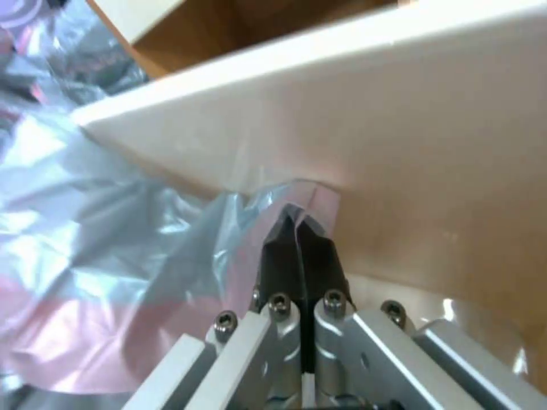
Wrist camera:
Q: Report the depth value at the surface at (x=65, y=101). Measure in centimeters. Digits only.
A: 62.2
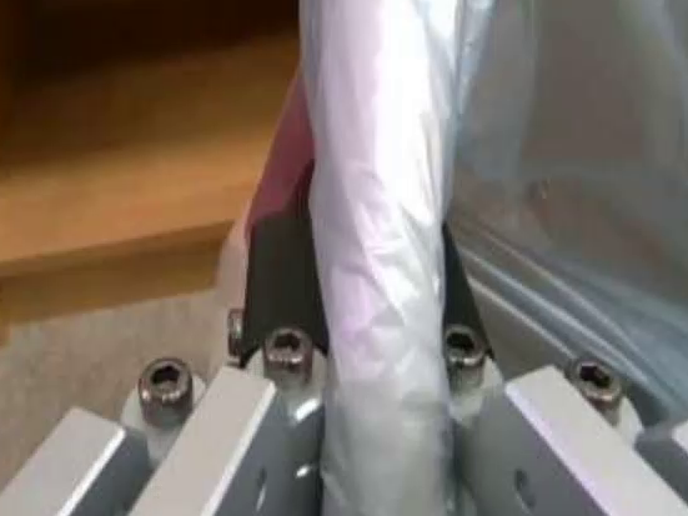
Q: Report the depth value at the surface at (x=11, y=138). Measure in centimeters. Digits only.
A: 52.6
